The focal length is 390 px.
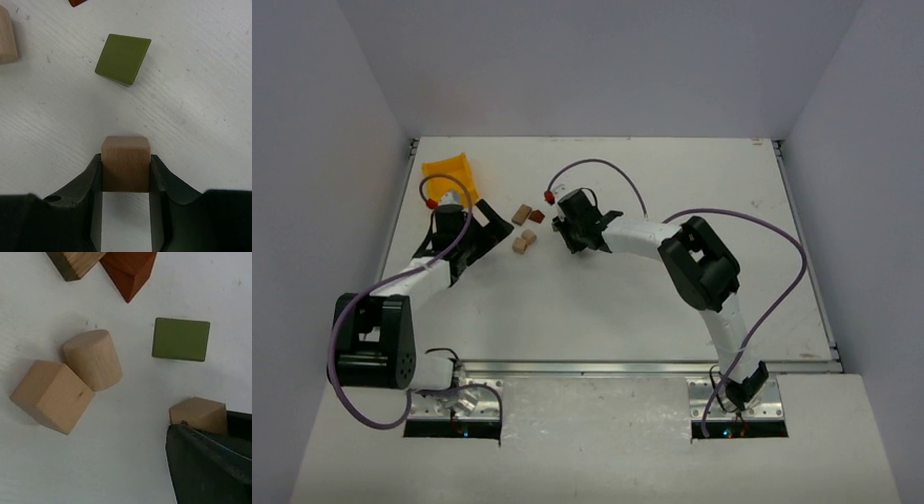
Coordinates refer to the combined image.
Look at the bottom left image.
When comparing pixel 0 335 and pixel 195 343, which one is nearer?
pixel 0 335

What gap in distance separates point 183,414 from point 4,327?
0.157 m

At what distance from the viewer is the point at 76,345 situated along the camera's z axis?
227 millimetres

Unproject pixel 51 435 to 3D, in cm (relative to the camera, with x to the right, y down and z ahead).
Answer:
(-4.7, 3.6, 23.8)

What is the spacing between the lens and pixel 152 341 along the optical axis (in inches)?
11.46

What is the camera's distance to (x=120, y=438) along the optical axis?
278 mm

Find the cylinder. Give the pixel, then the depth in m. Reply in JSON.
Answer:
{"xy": [93, 359], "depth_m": 0.223}

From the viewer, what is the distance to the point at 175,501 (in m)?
0.329

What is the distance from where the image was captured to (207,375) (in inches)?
13.40

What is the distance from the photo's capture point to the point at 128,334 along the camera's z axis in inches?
10.80

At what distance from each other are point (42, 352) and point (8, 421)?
0.046 meters

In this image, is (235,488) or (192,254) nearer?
(235,488)

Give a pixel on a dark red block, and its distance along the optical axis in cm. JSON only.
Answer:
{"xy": [132, 265], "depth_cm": 24.9}

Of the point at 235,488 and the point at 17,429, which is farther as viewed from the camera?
the point at 17,429

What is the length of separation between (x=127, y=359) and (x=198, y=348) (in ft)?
0.173

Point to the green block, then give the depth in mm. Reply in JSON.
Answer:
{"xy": [181, 339], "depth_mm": 290}

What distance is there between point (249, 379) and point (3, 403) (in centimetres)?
25.2

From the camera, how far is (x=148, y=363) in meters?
0.291

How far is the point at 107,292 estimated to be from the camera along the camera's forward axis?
0.257m

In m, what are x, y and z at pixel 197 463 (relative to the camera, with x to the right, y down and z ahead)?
(0.021, 0.026, 0.121)
